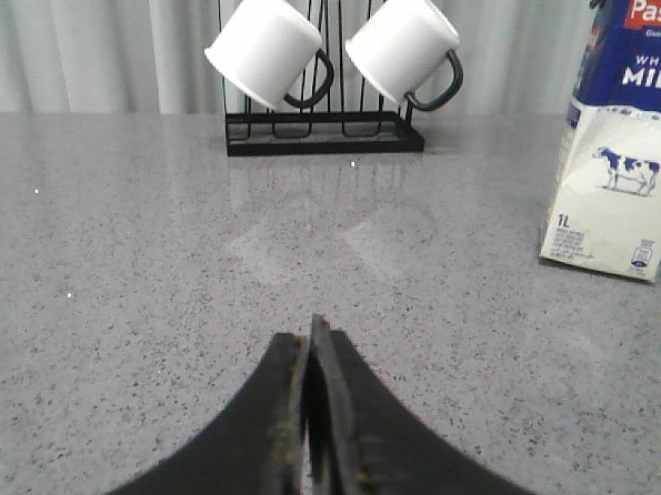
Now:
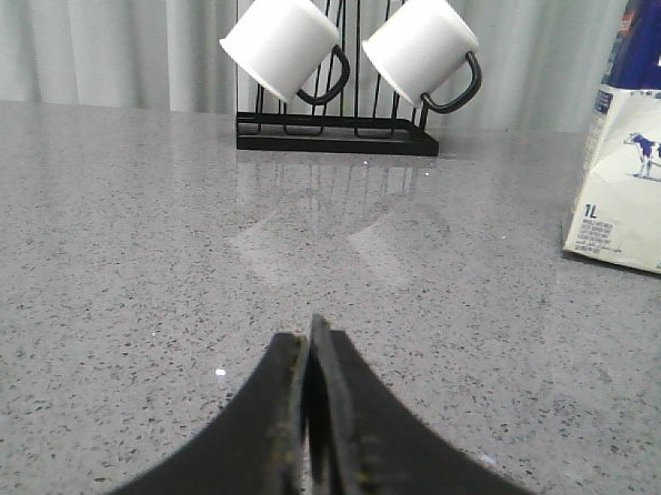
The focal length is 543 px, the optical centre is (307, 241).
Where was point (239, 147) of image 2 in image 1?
[230, 154]
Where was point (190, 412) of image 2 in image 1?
hidden
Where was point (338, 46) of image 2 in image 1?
[321, 49]
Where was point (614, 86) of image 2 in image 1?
[583, 101]
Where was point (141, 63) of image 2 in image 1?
[129, 67]
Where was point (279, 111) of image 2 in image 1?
[267, 113]
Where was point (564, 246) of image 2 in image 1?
[541, 253]
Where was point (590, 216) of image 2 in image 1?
[563, 226]
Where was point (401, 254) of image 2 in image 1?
[387, 268]
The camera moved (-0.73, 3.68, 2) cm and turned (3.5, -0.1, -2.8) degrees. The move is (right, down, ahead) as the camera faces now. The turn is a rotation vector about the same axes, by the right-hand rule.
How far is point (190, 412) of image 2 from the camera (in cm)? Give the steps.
In image 1: hidden, so can't triangulate
Depth by eye: about 21.7 cm
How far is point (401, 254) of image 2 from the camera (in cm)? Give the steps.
In image 1: (387, 268)
Lens distortion: small
Corrected for the turn = (387, 268) rotated by (-3.5, 0.1, 2.8) degrees = (386, 305)
Shift in y = 305 - 254 = 51 px
Pixels from centre = 305 - 241 = 64 px
Depth = (focal length * move down - pixels from centre * move ahead) / shift = (543 * 3.68 - 64 * 2) / 51 = (1998.24 - 128) / 51 = 1870.24 / 51 = 36.7 cm
